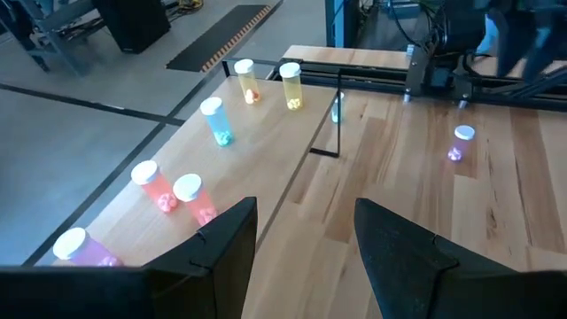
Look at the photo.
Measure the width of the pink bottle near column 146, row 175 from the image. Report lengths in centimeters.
2 centimeters
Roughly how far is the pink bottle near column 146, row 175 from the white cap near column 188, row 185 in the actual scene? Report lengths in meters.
0.05 meters
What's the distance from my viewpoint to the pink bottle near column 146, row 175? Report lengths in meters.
0.28 meters
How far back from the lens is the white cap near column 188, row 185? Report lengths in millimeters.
260 millimeters
